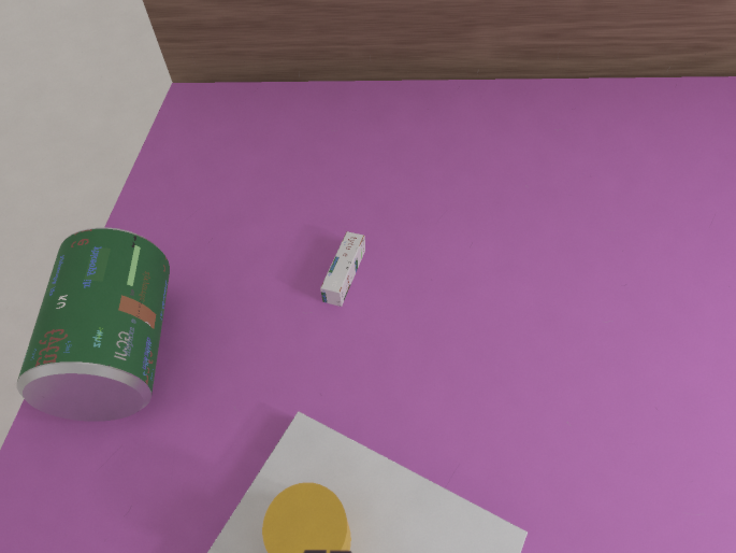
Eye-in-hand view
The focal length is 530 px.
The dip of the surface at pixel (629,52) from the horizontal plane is 90°.
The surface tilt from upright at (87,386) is 0°.
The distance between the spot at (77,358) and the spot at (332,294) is 167 mm.
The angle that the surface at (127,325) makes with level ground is 52°.
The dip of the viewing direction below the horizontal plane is 52°.
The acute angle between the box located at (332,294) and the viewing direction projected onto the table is 20°.
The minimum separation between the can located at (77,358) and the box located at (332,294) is 109 mm.
